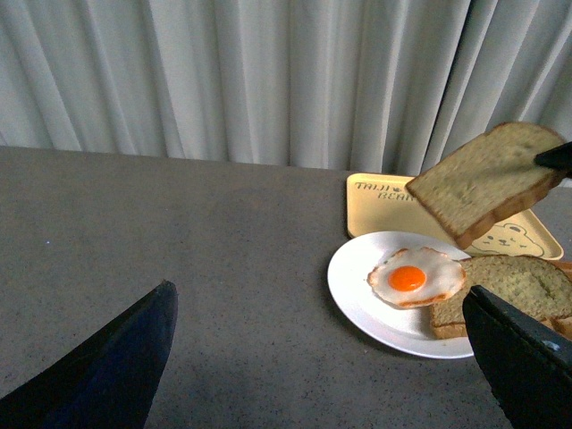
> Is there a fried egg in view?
Yes, there is a fried egg on the white plate.
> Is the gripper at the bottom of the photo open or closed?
Wide open
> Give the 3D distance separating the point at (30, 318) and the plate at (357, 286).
37.9 cm
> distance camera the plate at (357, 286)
43.7 cm
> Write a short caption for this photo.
Making an egg sandwich on a dark table
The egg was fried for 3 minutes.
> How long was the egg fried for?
3 minutes
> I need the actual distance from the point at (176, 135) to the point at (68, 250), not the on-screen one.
32.1 cm
